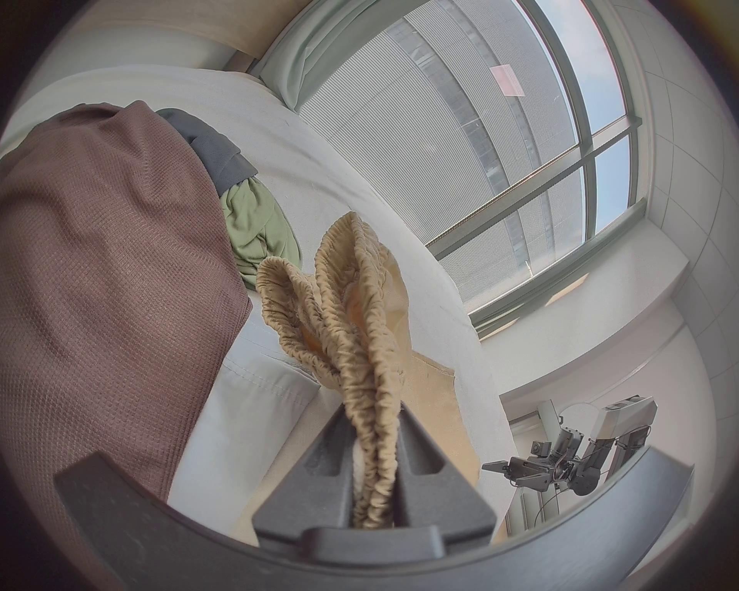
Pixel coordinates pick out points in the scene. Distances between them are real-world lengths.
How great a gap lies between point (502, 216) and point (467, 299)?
92.4 centimetres

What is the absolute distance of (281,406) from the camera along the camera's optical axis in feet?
0.46

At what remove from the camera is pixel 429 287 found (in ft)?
2.50

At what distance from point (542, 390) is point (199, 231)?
8.945ft

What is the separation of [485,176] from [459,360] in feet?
4.10

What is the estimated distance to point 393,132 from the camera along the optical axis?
35.13 inches

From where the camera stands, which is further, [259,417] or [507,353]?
[507,353]

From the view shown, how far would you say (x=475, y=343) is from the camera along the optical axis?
1.05 meters

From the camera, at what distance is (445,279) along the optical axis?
49.49 inches

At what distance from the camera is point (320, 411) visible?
171mm

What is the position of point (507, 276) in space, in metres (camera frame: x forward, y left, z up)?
(1.697, -1.349, 0.188)

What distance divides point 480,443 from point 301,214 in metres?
0.67

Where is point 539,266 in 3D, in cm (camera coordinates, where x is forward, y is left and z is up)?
(161.2, -170.2, 29.8)

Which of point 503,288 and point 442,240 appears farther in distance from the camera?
point 503,288

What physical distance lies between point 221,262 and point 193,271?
0.04m

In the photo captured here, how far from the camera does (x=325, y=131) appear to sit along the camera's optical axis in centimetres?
84.1

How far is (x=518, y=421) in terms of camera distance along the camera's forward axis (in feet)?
5.54

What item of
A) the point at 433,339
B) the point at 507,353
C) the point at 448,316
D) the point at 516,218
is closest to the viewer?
the point at 433,339

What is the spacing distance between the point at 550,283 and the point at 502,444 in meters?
1.78

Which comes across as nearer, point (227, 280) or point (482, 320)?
point (227, 280)

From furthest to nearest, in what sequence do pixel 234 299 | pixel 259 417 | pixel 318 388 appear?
1. pixel 318 388
2. pixel 234 299
3. pixel 259 417

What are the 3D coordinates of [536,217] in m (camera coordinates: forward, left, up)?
(1.238, -1.341, 0.630)

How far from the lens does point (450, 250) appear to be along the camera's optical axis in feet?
4.67
